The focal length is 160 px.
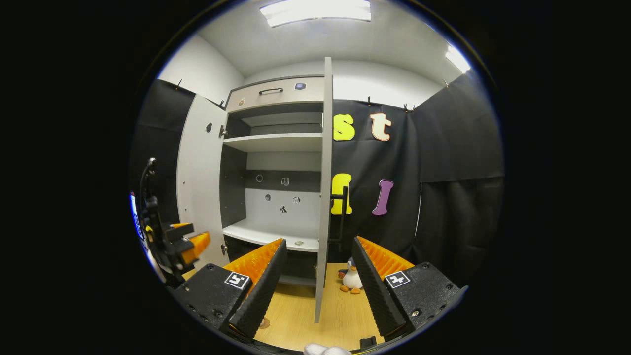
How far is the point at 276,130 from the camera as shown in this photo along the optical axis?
827 mm

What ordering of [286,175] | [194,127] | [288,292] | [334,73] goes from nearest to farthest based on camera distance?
1. [194,127]
2. [288,292]
3. [286,175]
4. [334,73]

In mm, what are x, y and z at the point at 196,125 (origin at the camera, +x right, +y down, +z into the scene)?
(-450, -239, 426)

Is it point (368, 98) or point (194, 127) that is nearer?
point (194, 127)

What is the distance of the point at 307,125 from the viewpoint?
0.81 meters

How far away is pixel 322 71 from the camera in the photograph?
132.1 centimetres

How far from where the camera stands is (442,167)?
873mm

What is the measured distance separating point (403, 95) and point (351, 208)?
4.377 feet

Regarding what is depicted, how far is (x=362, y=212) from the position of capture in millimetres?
1073

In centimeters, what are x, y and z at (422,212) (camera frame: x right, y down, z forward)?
(88.3, 29.8, 106.2)

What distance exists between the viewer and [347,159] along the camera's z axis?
1.06m

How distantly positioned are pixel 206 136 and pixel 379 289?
0.70 metres

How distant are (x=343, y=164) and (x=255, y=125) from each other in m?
0.64

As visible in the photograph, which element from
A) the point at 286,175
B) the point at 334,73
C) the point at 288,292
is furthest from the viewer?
the point at 334,73

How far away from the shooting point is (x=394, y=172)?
1093 millimetres

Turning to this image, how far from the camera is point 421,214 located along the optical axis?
1.07 m

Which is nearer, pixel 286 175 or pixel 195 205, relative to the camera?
pixel 195 205

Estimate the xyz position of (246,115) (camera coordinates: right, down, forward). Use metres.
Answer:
(-0.334, -0.358, 0.639)

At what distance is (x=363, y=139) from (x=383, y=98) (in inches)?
22.86

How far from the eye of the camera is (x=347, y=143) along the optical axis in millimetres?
1063

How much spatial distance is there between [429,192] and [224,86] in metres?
2.36

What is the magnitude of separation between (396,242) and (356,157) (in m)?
0.87
